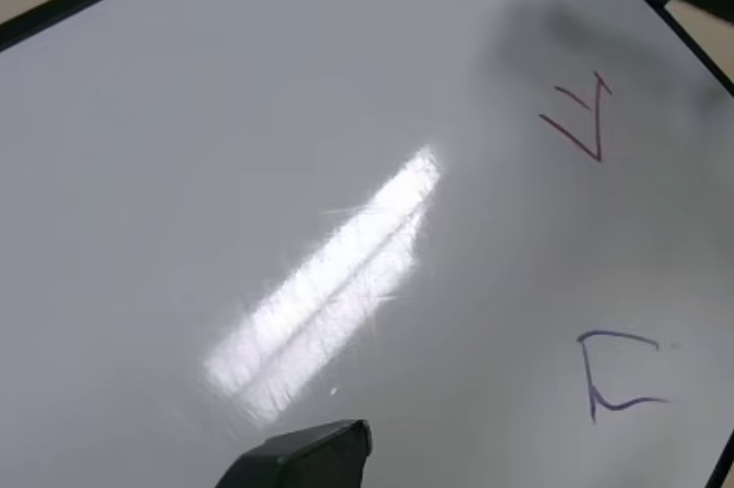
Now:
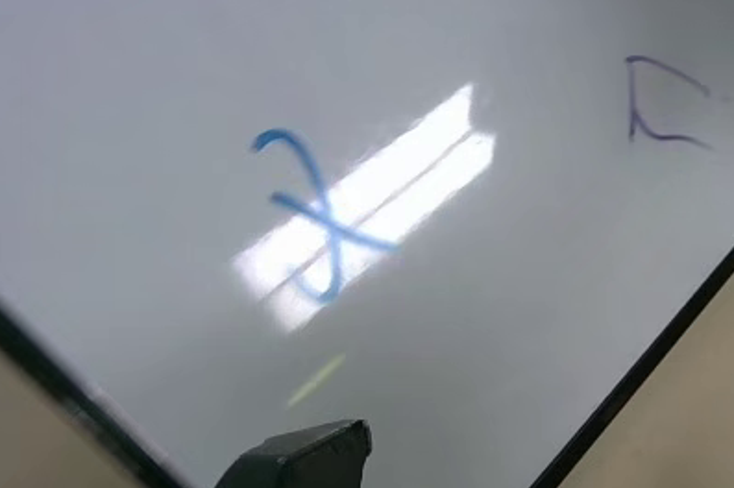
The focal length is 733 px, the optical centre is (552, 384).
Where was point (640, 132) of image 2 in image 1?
[600, 407]
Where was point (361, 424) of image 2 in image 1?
on the gripper
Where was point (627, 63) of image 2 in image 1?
[580, 342]
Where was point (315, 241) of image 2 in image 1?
out of view
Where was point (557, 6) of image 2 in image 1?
[507, 308]
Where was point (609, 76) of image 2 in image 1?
[564, 361]
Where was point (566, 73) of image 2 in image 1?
[524, 372]
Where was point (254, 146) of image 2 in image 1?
out of view
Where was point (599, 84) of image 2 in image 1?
[556, 372]
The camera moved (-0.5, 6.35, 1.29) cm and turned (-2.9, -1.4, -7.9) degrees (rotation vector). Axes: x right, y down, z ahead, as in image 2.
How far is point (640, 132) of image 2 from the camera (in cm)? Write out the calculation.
In image 1: (600, 407)
Lens distortion: small
Without the rotation = (600, 407) rotated by (2.9, 1.4, 7.9) degrees = (617, 378)
Shift in y = 378 − 132 = 246 px
Pixels from centre = 378 − 384 = -6 px
Depth = (focal length × move down − pixels from centre × move ahead) / shift = (733 × 6.35 − (-6) × 1.29) / 246 = (4654.55 − (-7.74)) / 246 = 4662.29 / 246 = 19.0 cm
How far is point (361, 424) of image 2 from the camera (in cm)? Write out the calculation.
In image 1: it moves with the camera, so can't triangulate
Estimated depth ≈ 10.6 cm
